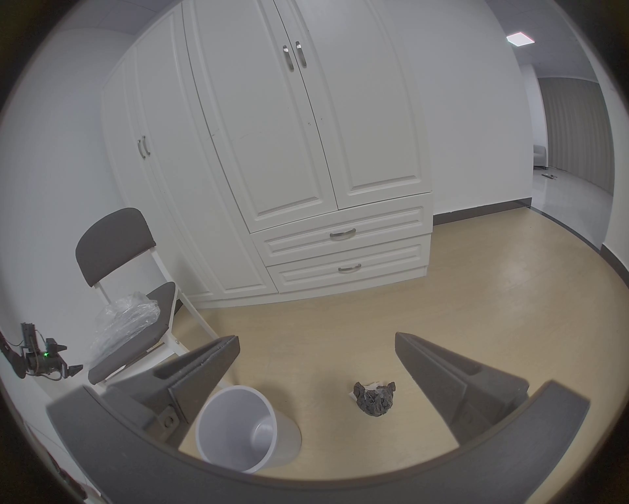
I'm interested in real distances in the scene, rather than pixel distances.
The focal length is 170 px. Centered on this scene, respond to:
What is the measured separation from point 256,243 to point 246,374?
58.1cm

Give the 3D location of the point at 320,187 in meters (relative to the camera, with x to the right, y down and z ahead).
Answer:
(0.020, -0.245, 0.618)

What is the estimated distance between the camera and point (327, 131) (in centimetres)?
51.5

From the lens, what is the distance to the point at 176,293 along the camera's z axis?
54.1cm

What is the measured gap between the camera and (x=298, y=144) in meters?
0.543

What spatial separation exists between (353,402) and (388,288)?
55.3 cm

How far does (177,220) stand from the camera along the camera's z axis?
0.714 metres

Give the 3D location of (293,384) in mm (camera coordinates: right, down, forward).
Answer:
(-79, 486, 533)

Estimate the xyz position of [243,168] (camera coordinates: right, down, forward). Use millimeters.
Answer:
(-279, -326, 591)

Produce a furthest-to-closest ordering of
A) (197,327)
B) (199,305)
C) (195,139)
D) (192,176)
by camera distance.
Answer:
(199,305) > (197,327) > (192,176) > (195,139)

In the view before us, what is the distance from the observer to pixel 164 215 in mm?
703

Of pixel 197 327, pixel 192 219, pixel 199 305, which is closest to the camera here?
pixel 192 219

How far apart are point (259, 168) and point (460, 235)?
133.0 centimetres

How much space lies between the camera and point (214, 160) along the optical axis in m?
0.574

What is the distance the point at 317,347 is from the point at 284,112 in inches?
35.46

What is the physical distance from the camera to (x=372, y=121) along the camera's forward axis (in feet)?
1.587

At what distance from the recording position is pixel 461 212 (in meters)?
1.118

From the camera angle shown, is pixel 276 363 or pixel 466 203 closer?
pixel 276 363

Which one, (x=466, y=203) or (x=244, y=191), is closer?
(x=244, y=191)

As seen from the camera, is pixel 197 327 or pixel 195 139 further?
pixel 197 327

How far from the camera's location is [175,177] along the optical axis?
1.984 ft

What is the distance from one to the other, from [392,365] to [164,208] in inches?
48.54

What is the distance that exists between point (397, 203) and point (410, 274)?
0.385m
